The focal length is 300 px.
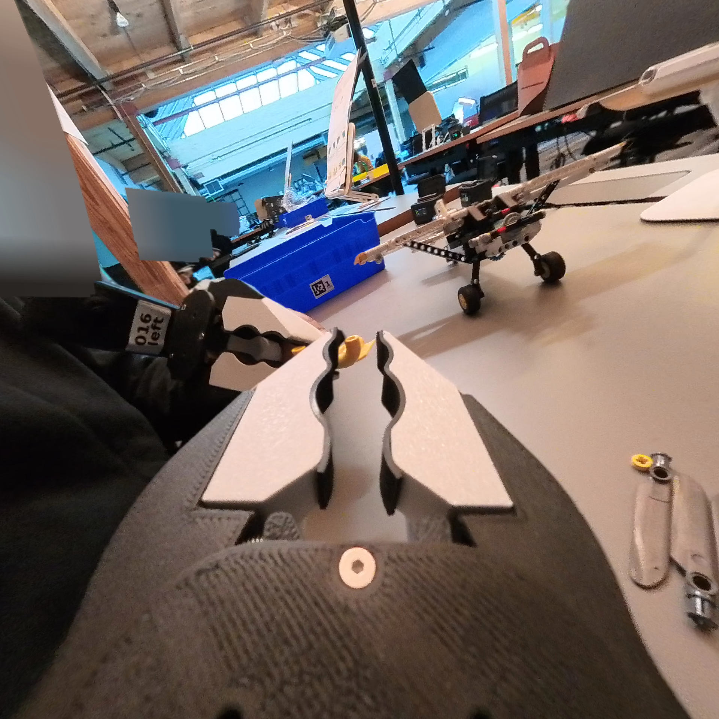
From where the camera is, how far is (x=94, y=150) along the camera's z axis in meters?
4.885

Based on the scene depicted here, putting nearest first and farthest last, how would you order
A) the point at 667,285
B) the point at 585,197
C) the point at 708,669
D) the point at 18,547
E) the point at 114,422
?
the point at 708,669, the point at 18,547, the point at 667,285, the point at 114,422, the point at 585,197

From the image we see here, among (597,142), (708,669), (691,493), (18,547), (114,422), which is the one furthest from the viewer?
(597,142)

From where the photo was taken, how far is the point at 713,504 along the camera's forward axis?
12.9 cm

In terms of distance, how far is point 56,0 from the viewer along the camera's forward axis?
3164mm

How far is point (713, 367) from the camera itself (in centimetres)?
18.2

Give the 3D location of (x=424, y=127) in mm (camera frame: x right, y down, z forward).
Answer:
(539, -1936, 2517)

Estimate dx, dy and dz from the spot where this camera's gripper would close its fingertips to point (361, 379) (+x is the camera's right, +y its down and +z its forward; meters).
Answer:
(0.002, 0.035, 0.158)

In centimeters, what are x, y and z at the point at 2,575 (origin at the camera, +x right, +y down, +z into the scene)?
(-20.5, 12.4, 17.3)

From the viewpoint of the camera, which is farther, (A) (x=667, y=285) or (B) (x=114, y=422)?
(B) (x=114, y=422)

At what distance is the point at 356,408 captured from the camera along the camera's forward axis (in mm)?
275

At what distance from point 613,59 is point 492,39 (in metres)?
6.904

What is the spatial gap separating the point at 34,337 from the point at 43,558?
186 millimetres

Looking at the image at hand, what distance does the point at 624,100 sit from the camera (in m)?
0.321

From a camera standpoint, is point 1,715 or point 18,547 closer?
point 1,715

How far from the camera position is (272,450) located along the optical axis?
0.075 meters

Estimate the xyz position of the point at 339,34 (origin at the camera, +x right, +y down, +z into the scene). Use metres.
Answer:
(-0.313, -5.185, 4.809)

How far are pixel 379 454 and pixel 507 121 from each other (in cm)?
269.8

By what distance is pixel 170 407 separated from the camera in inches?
13.90

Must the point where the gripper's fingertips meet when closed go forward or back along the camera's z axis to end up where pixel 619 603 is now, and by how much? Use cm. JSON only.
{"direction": "back", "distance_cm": 10.3}

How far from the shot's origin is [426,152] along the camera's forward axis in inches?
97.30

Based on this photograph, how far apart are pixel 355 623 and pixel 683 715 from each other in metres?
0.045

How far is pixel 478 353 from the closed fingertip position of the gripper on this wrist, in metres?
0.163

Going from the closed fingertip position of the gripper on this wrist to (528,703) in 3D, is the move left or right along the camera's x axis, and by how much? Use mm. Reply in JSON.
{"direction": "right", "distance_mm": 21}

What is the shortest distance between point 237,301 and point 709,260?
39.3 cm

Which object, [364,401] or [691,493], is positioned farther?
[364,401]

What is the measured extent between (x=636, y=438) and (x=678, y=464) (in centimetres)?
1.9
